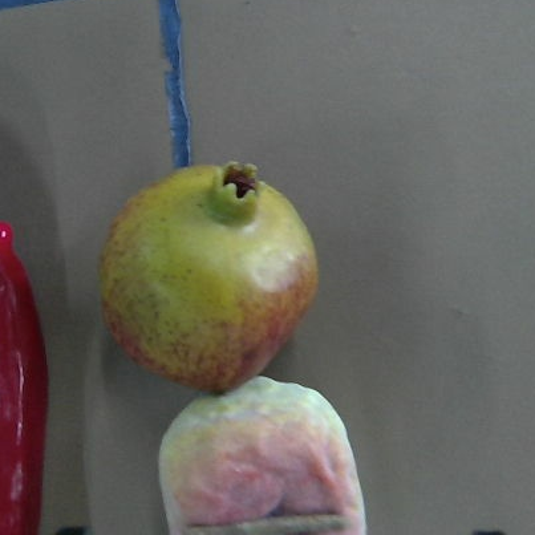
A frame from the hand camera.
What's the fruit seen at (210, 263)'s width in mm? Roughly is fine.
78 mm

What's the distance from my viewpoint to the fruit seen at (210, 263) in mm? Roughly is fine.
192 mm

